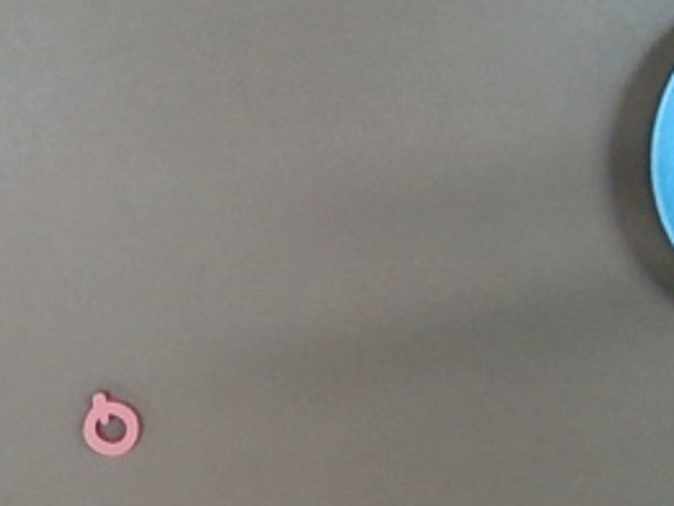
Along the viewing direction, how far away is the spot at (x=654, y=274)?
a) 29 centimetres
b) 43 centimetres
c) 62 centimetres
c
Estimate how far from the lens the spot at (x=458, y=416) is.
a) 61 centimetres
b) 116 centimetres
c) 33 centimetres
a
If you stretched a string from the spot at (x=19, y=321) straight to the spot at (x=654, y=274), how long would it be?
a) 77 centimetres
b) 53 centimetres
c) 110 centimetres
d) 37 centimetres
d
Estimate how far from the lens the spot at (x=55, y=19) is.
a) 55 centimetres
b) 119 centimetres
a
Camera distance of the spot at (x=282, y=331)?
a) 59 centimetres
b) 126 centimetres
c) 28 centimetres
a
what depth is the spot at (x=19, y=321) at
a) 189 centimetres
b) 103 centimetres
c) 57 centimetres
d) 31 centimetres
c
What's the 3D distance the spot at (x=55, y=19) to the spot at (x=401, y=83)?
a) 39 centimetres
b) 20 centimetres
b
